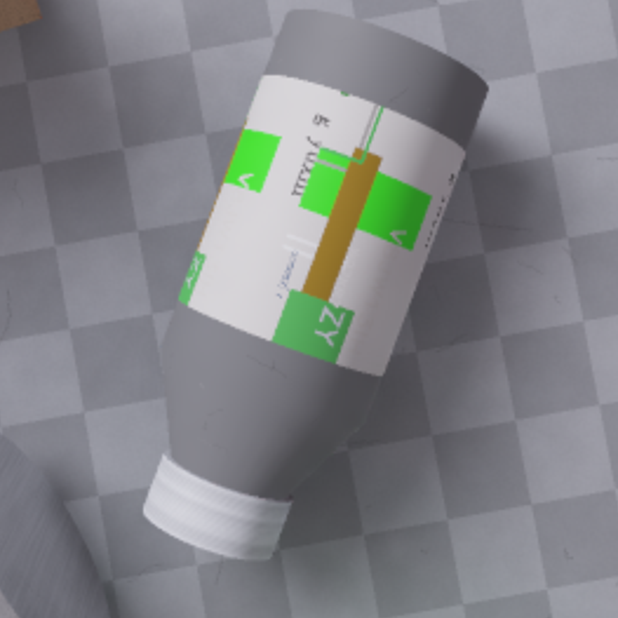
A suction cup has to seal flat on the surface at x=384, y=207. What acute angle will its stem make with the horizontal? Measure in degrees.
61°
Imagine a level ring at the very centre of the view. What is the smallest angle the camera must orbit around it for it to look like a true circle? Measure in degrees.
3°
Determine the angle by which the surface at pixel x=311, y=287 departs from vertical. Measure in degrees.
82°
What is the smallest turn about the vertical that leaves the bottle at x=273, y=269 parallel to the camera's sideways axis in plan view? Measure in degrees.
69°
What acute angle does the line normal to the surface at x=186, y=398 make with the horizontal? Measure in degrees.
43°
